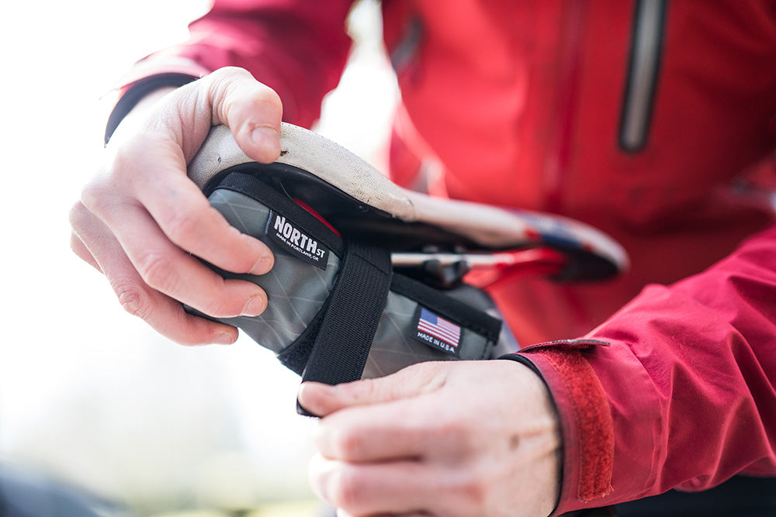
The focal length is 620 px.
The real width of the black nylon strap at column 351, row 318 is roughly 2.4 cm.
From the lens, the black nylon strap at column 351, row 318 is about 29.0 cm away.
